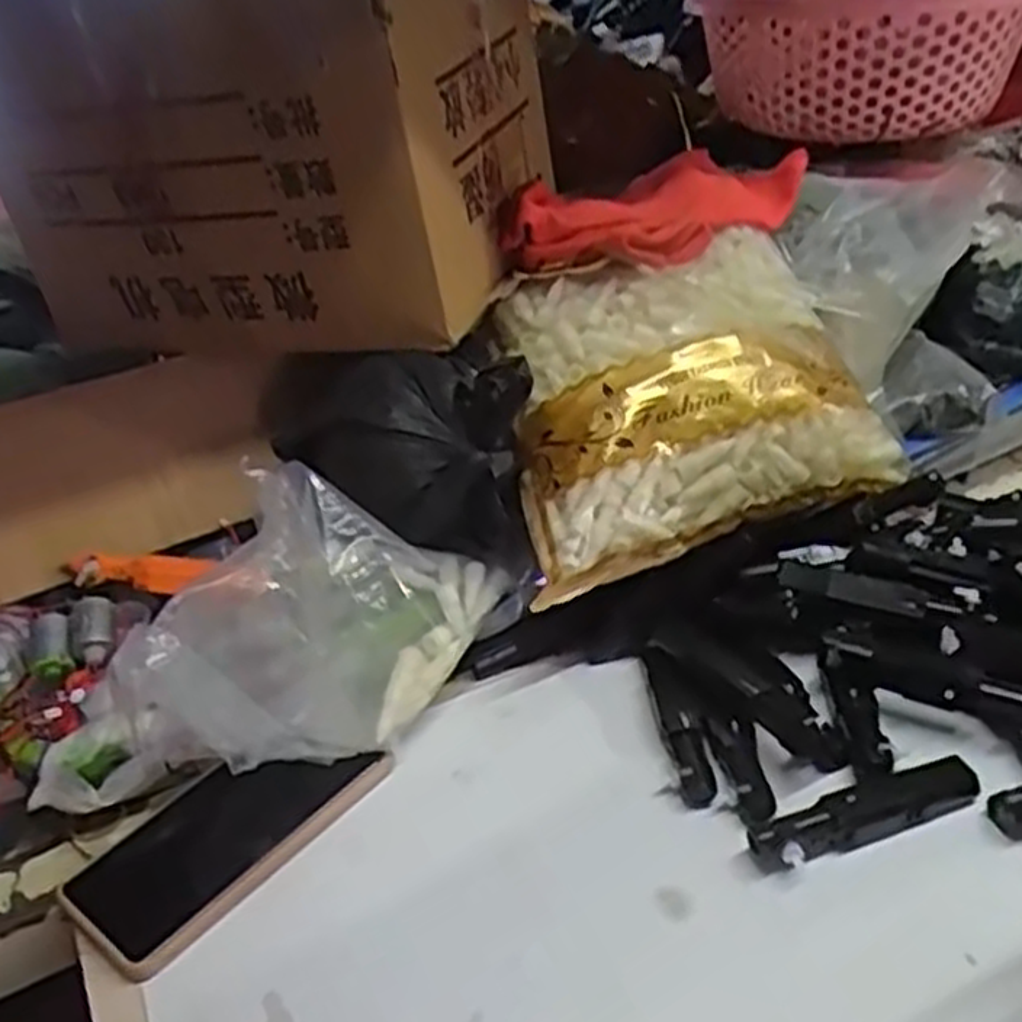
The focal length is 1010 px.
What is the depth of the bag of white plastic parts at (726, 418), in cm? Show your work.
Edge pixels: (532, 608), (907, 473)
Physical size: about 24.3 cm
Apparent size = sqrt((907 - 532)^2 + (608 - 473)^2) = 399 px
Depth = focal length * physical size / apparent size = 1010 * 24.3 / 399 = 61.5 cm
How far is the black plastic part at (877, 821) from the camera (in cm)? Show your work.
Edge pixels: (753, 856), (974, 771)
Physical size: about 11.6 cm
Apparent size = sqrt((974 - 753)^2 + (856 - 771)^2) = 237 px
Depth = focal length * physical size / apparent size = 1010 * 11.6 / 237 = 49.4 cm
